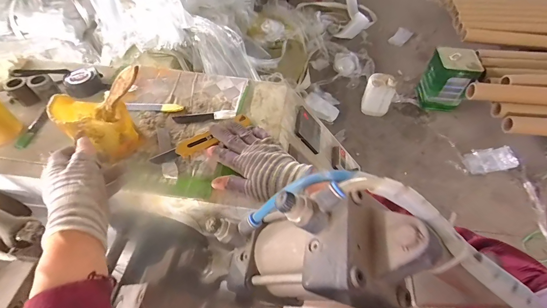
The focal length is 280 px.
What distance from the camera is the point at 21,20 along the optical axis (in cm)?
172.9

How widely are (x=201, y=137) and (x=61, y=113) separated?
18.9 centimetres

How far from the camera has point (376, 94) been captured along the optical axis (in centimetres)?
167.7

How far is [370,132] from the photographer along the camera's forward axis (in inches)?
74.57

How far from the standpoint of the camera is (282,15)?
209.0 cm

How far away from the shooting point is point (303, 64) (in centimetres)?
208.4

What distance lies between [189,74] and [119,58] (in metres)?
1.451

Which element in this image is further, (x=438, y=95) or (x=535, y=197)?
(x=438, y=95)

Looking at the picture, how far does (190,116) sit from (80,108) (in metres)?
0.160

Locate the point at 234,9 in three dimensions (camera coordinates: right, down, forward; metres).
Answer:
(-0.268, -0.991, 1.917)

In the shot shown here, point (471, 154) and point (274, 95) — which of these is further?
point (471, 154)

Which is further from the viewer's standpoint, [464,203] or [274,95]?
[464,203]

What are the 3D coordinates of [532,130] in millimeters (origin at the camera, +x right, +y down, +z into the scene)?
(1462, -133, 1566)

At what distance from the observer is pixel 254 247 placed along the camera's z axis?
0.250 m

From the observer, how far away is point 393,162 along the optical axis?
1913 mm

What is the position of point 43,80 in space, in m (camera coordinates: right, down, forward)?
(-0.411, -0.131, 0.500)

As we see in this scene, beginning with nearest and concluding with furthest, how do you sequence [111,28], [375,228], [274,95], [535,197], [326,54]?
[375,228] → [274,95] → [535,197] → [111,28] → [326,54]

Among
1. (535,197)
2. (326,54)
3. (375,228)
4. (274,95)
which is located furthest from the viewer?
(326,54)

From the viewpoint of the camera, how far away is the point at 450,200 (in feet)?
5.637

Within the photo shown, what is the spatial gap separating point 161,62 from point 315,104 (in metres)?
1.000

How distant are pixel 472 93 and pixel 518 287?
66.70 inches

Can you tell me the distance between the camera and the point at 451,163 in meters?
1.629

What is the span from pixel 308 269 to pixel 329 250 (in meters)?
0.021
